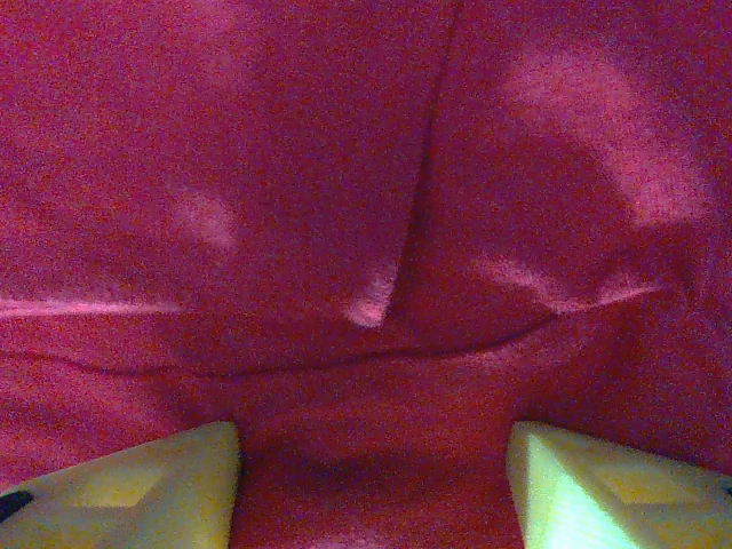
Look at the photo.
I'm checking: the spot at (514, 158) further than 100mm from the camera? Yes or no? No.
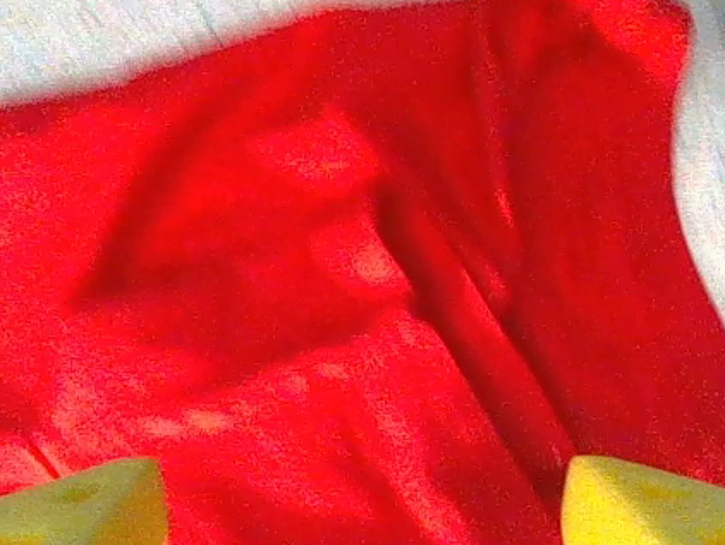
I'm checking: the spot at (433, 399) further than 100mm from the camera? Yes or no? Yes.
